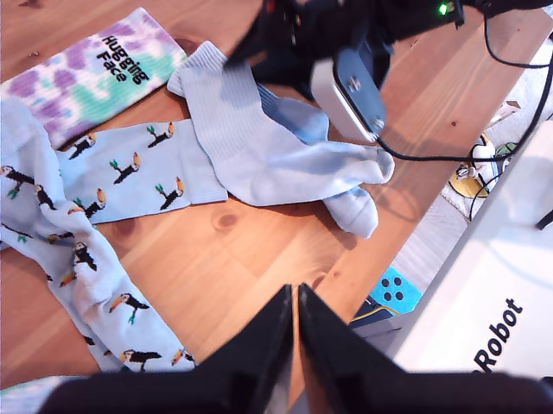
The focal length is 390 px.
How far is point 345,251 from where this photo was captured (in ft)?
1.198

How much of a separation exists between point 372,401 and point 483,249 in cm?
39.0

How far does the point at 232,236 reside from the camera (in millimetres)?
337

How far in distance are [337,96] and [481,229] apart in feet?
0.811

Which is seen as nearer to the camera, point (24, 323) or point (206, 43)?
point (24, 323)

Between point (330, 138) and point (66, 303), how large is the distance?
274 mm

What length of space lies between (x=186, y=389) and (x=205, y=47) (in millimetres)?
373

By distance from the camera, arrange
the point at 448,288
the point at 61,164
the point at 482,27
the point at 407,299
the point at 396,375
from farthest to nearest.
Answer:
the point at 407,299 > the point at 482,27 > the point at 448,288 > the point at 61,164 > the point at 396,375

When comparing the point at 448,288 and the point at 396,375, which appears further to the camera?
the point at 448,288

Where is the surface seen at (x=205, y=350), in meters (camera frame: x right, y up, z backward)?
(-0.060, -0.107, -0.303)

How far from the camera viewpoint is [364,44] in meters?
0.274

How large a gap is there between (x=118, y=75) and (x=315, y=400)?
33.5cm

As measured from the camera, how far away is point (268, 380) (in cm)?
8.2

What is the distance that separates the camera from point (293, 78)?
341 millimetres

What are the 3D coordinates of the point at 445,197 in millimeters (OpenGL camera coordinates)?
(598, 51, -1441)

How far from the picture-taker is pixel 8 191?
0.256m

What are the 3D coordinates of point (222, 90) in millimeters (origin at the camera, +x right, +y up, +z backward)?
(-56, 112, -362)

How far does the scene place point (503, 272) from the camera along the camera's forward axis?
15.23 inches

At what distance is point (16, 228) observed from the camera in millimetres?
265

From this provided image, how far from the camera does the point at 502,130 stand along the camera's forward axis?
1.564m

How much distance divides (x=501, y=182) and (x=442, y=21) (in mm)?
240

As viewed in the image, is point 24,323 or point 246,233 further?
point 246,233

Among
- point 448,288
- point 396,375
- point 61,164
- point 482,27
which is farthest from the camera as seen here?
point 482,27
